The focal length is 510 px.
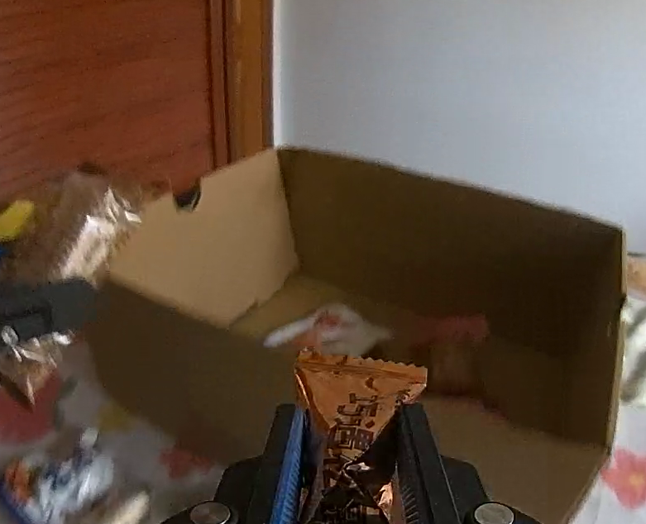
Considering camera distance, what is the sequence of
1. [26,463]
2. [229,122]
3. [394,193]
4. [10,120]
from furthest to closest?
[229,122] → [10,120] → [394,193] → [26,463]

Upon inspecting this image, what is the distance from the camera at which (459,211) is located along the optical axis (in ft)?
1.264

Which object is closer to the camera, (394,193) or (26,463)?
(26,463)

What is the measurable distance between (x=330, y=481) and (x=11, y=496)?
24.3 cm

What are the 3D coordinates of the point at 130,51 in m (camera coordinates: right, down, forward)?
(-0.379, -0.414, 0.890)

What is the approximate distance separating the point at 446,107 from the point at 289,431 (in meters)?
1.947

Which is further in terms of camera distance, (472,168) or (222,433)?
(472,168)

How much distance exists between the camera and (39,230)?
0.606ft

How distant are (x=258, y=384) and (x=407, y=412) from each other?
12.6cm

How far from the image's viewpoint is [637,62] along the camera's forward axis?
1418mm

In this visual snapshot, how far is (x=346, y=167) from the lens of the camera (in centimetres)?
42.4

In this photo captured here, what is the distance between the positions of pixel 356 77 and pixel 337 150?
1.125ft

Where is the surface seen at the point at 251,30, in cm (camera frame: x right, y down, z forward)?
(-30.0, -94.4, 192.0)

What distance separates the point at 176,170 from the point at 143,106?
0.598 feet

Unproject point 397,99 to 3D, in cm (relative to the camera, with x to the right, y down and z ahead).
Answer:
(29.4, -65.7, 196.9)

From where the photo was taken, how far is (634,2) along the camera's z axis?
1.331 metres

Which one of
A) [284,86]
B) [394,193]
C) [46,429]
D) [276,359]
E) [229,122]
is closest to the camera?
[276,359]

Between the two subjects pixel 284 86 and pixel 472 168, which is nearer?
pixel 472 168

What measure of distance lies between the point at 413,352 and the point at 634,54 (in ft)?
5.404

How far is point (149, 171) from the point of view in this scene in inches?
40.46

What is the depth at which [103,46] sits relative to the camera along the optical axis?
833 millimetres

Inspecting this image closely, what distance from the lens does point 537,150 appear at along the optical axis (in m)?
1.758

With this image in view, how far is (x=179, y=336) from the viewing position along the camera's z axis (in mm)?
240
